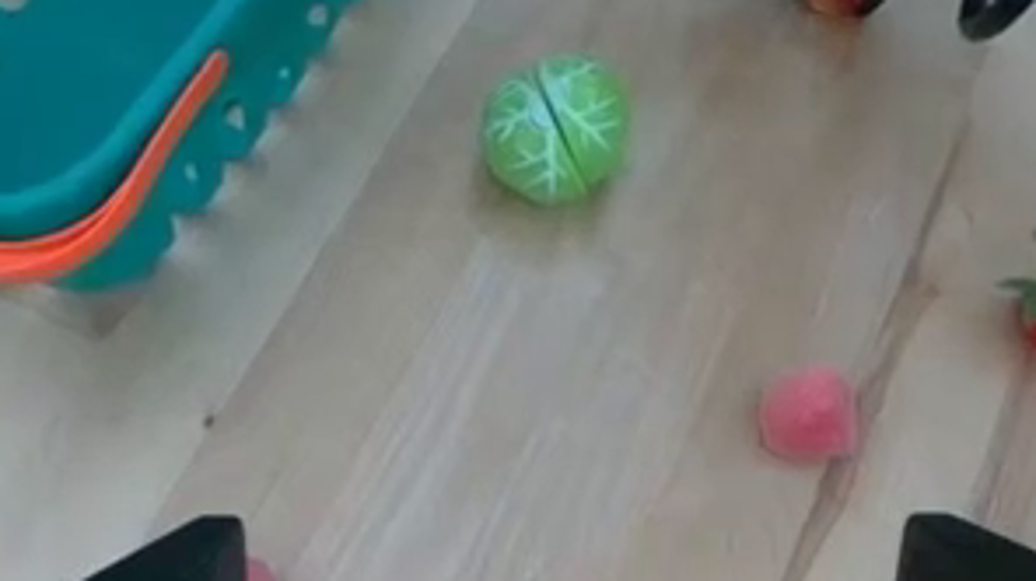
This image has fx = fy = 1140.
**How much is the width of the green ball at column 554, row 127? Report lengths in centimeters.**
The green ball at column 554, row 127: about 4.8 centimeters.

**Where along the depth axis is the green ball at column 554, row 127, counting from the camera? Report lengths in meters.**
Roughly 0.375 meters.

